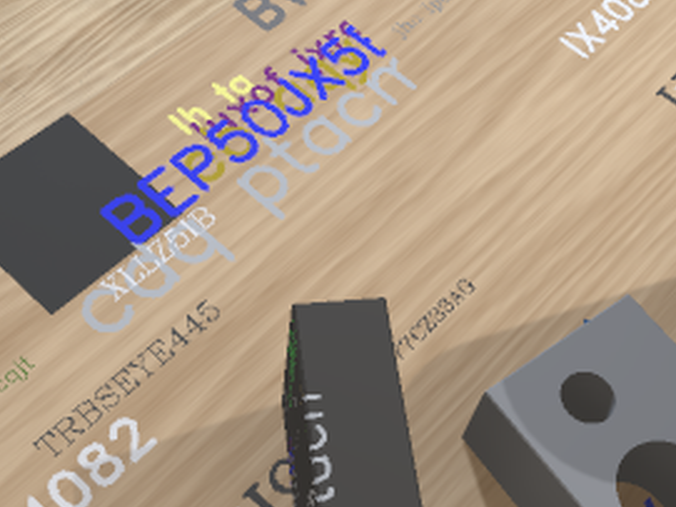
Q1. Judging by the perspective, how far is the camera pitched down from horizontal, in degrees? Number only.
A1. 58

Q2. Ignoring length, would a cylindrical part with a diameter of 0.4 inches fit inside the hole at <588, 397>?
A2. Yes

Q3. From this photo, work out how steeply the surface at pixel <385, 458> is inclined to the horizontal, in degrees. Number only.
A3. 0

